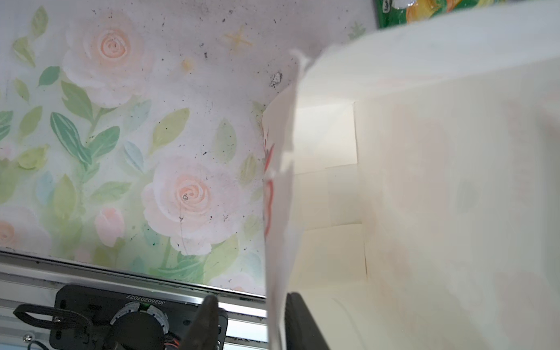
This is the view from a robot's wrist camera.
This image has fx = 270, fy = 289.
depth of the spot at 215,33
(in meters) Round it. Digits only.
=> 0.29
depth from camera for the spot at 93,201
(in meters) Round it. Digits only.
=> 0.30
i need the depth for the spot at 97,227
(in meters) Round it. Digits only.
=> 0.30
